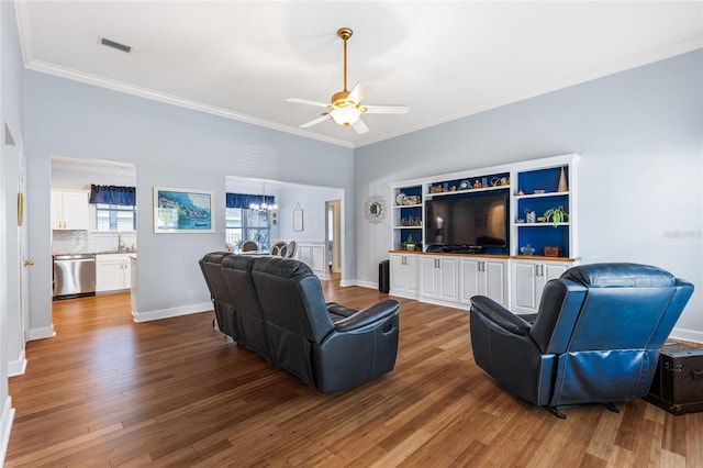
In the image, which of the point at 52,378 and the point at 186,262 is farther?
the point at 186,262

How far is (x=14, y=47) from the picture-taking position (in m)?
3.00

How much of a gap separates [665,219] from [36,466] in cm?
598

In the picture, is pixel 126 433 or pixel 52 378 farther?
pixel 52 378

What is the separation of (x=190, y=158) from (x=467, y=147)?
4.64 m

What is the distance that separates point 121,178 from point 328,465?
8.71 m

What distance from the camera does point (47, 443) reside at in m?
2.02

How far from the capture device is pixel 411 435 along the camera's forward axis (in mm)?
2080

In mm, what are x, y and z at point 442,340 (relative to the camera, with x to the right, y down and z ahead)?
(1061, 1240, 3889)

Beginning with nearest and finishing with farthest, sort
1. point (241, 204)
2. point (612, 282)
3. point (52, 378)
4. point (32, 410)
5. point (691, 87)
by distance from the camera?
1. point (612, 282)
2. point (32, 410)
3. point (52, 378)
4. point (691, 87)
5. point (241, 204)

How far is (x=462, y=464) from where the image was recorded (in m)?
1.82

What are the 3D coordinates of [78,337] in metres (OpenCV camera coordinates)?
(-3.35, 1.27, 4.07)

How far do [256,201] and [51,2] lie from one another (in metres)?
7.88

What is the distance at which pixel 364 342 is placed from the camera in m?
2.59

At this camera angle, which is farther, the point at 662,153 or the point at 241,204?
the point at 241,204

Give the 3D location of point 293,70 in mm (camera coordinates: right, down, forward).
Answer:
(-742, -2100, 4277)

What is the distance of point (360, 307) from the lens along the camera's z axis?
552cm

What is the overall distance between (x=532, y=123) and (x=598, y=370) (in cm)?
396

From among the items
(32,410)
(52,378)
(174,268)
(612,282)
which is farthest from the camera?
(174,268)

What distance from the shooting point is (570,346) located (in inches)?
85.4

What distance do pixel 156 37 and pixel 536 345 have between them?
180 inches

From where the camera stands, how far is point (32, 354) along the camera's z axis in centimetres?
349

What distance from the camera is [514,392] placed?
246 centimetres
